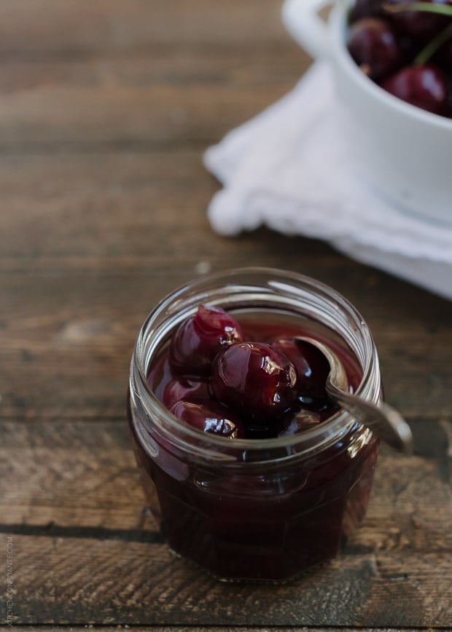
In reality, the fresh cherry seen at column 254, row 381 is 2.4 centimeters wide.
A grasp on the jar of cherry sauce seen at column 257, row 475 requires a jaw opening of about 6.6 centimeters.
The true width of the jar rim is 6.3 centimeters.
